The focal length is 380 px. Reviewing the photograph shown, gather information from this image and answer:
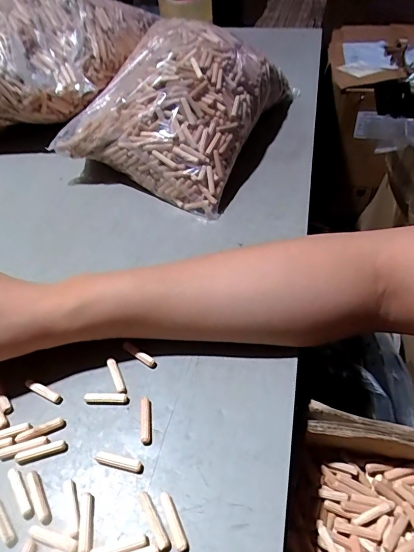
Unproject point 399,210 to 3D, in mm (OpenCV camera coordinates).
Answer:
(349, -119, 690)

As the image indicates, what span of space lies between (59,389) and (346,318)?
20.6cm

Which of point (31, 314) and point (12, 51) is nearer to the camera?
point (31, 314)

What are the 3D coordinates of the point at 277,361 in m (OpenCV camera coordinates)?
(0.051, 0.062, 0.280)

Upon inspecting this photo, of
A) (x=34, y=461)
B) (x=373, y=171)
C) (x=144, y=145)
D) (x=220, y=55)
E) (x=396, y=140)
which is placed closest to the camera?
(x=34, y=461)

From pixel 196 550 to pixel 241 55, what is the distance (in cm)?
50.0

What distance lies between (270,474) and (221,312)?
0.100 metres

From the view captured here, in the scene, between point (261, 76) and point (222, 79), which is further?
point (261, 76)

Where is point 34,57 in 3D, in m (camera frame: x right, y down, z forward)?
(-0.218, -0.276, 0.481)

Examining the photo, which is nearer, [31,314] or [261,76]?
[31,314]

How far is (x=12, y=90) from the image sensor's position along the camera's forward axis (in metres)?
0.467

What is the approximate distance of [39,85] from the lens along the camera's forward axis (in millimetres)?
468

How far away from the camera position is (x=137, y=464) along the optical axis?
235mm

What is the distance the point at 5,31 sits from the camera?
467mm

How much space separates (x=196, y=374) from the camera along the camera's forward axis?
0.275 m

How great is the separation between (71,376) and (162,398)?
6.9 centimetres

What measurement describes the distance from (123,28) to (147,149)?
0.314m

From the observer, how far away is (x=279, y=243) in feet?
0.927

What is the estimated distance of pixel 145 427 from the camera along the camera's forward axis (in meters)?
0.247

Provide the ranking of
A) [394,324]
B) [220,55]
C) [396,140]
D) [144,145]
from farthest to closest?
[396,140], [220,55], [144,145], [394,324]

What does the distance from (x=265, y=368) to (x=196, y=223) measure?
179 mm

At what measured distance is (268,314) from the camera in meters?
0.258

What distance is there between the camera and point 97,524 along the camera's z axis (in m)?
0.214
